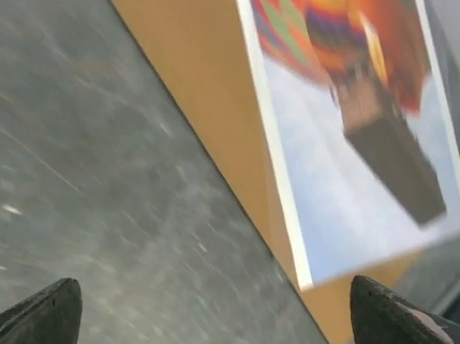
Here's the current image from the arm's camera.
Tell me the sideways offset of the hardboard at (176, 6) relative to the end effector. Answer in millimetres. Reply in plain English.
To be in line with the hardboard at (176, 6), the fingertips should slide 34 mm to the left.
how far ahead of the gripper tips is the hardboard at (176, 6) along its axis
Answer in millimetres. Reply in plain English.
Along the tool axis, the hardboard at (176, 6) sits beyond the tool tip by 332 mm.
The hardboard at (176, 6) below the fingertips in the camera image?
No.
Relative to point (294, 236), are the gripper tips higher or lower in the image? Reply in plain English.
The gripper tips are lower in the image.
